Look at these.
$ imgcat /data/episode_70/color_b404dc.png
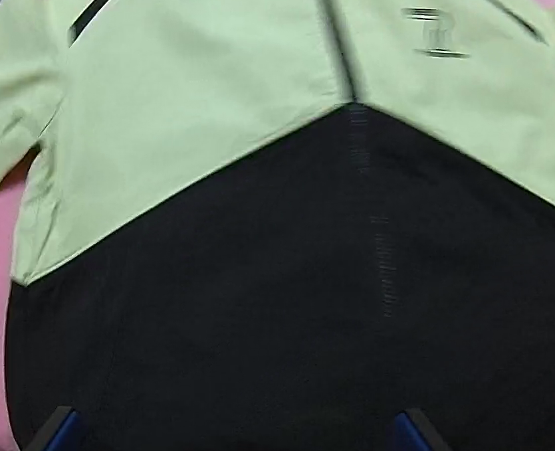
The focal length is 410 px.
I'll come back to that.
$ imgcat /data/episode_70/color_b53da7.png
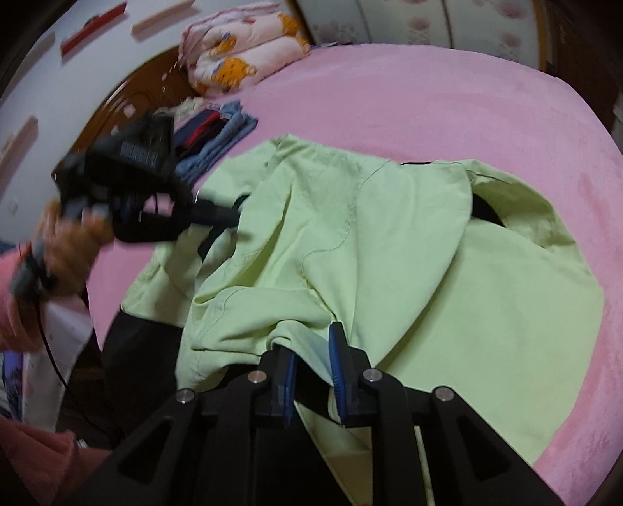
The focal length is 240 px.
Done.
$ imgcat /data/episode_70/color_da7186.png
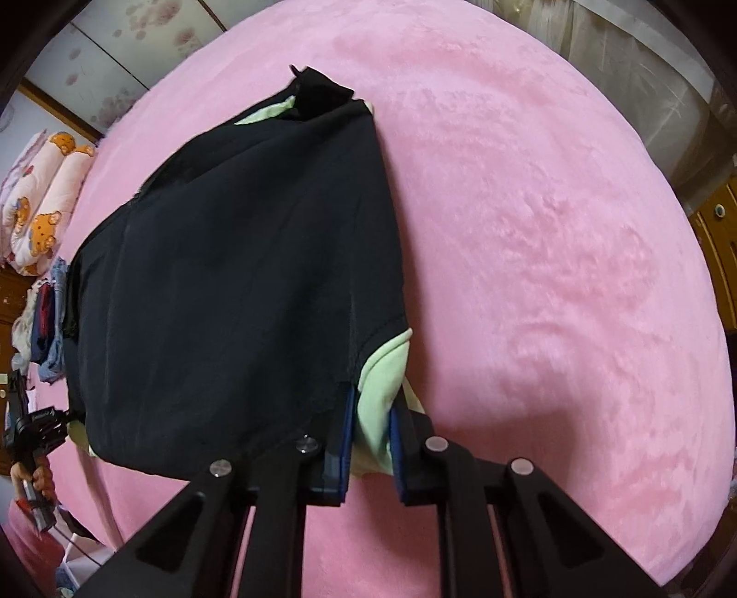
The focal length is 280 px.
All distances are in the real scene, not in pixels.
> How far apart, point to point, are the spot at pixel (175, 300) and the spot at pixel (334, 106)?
Approx. 0.205 m.
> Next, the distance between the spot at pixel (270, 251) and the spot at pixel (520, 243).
Approx. 0.150 m.
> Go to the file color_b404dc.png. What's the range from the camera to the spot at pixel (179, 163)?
Approx. 0.305 m.
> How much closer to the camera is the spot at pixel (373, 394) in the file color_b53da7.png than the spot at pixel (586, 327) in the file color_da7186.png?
0.048 m.
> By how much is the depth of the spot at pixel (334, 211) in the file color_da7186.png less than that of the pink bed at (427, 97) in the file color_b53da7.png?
0.237 m.
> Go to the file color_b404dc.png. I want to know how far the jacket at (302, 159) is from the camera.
Approx. 0.311 m.
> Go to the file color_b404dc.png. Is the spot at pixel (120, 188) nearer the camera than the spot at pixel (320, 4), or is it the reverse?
The spot at pixel (120, 188).
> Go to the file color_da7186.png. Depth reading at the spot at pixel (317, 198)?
Approx. 0.172 m.
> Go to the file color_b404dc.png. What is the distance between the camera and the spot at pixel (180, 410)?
Approx. 0.259 m.
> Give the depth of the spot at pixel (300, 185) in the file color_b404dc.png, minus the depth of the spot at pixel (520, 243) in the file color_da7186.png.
0.168 m.
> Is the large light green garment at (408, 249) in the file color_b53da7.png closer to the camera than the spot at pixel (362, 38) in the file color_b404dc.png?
Yes.
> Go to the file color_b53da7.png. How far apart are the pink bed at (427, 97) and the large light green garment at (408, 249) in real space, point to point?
Approx. 0.497 m.
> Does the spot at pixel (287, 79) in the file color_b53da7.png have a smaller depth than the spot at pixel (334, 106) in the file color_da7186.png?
No.
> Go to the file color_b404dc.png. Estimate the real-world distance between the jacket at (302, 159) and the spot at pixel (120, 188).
Approx. 0.141 m.
